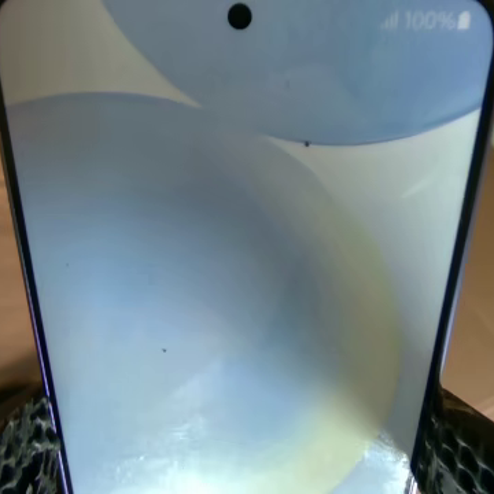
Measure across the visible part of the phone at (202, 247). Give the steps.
Real size ≈ 7.3 cm
Opposite edges: (19, 247), (464, 247)
Size in the image = 464 - 19 = 445 px
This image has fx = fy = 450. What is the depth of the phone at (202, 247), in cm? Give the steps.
Distance = focal length × real size / size in the image = 450 × 7.3 / 445 = 7.4 cm
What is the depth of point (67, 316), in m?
0.079
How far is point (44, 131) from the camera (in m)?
0.068
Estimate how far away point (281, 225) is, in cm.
7.2
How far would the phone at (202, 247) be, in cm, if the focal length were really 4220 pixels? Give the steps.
Distance = focal length × real size / size in the image = 4220 × 7.3 / 445 = 69.2 cm
